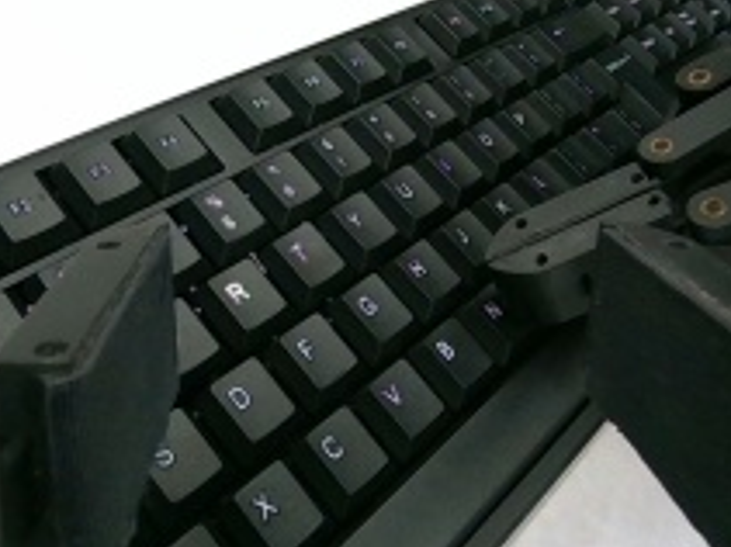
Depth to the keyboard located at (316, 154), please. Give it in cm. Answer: It's roughly 18.9 centimeters from the lens.
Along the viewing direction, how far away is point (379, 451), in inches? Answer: Around 6.1 inches.
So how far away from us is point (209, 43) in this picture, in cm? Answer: Roughly 22.8 centimeters from the viewpoint.
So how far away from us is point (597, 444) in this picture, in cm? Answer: I'd say 20.3 centimeters.
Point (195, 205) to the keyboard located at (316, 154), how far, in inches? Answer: Just about 1.5 inches.
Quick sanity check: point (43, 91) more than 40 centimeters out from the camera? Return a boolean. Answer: false
